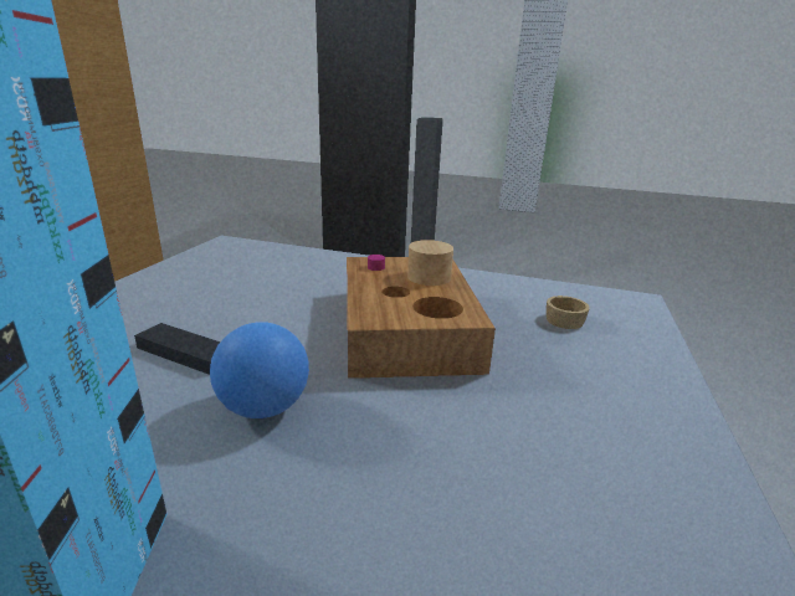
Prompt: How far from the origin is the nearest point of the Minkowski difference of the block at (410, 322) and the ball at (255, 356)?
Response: 0.032 m

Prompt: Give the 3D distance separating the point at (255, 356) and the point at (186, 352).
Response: 0.102 m

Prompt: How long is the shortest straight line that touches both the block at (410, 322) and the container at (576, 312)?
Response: 0.074 m

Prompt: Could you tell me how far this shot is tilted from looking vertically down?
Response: 66°

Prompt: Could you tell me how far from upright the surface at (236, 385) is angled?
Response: 14°

